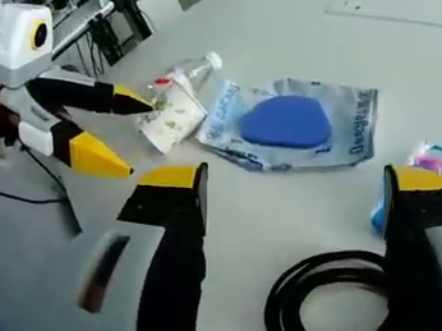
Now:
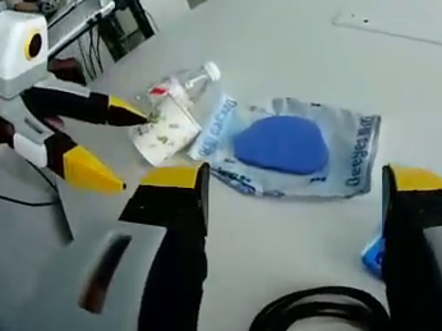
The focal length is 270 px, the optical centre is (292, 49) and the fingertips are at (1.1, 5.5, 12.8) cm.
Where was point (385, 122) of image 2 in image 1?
[382, 94]
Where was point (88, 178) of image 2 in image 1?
[95, 163]
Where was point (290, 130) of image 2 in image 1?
[293, 109]
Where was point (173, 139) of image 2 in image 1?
[180, 124]
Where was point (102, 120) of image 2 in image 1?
[108, 109]
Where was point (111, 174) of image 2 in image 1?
[118, 159]
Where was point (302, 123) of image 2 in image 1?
[303, 101]
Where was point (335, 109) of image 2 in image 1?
[334, 86]
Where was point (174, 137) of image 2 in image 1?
[181, 122]
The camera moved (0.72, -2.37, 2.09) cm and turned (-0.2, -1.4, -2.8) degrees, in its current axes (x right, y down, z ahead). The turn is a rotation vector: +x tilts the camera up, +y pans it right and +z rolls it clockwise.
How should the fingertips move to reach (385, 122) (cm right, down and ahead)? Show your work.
In image 1: (382, 94)
Lens distortion: too large to triangulate
Depth ≈ 29.5 cm
Right of the camera ≈ 10.9 cm
Down from the camera ≈ 8.6 cm
Offset = (right, down, depth) - fingertips = (10.9, 8.6, 29.5) - (1.1, 5.5, 12.8) = (9.8, 3.1, 16.7) cm
Between the fingers? no
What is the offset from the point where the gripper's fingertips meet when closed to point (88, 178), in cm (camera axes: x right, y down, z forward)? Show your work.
In image 1: (95, 163)
Lens distortion: too large to triangulate
Depth ≈ 13.4 cm
Right of the camera ≈ -14.5 cm
Down from the camera ≈ 9.2 cm
Offset = (right, down, depth) - fingertips = (-14.5, 9.2, 13.4) - (1.1, 5.5, 12.8) = (-15.6, 3.7, 0.6) cm
Between the fingers? no
